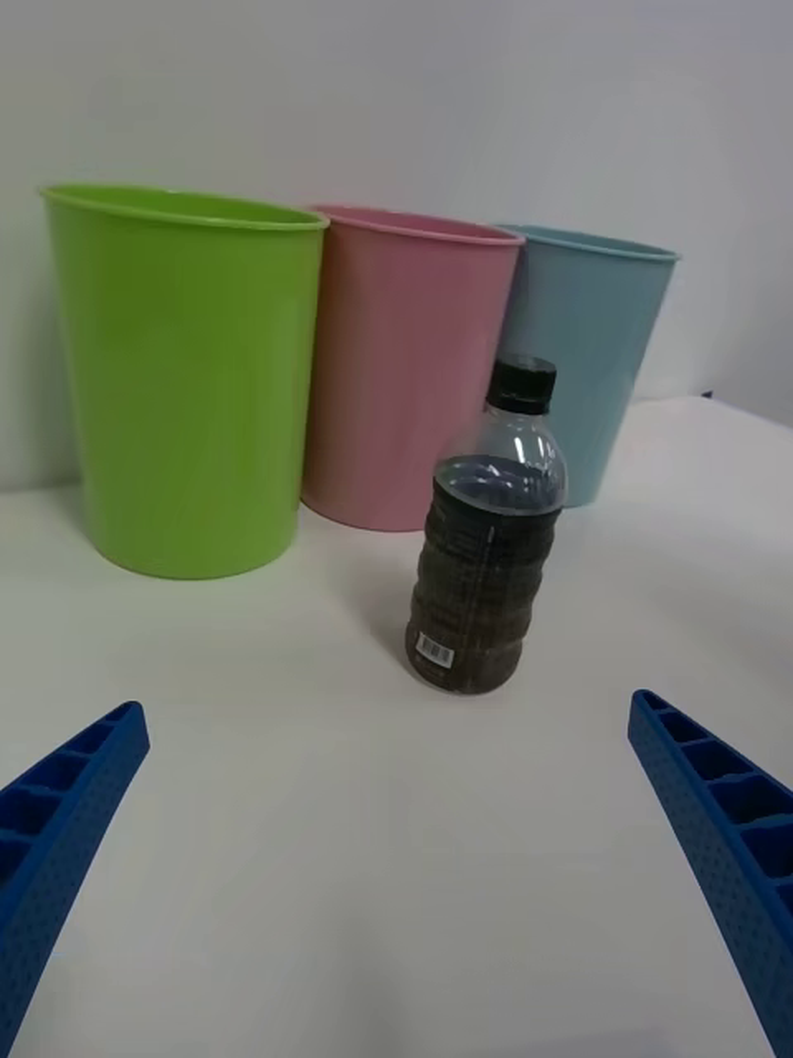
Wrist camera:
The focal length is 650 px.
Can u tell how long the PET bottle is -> Taking its longest dimension, the PET bottle measures about 18.5 cm.
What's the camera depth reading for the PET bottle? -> Looking through the camera, the PET bottle is about 32.2 cm away.
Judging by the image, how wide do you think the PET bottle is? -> Measured across, the PET bottle comes to 6.6 cm.
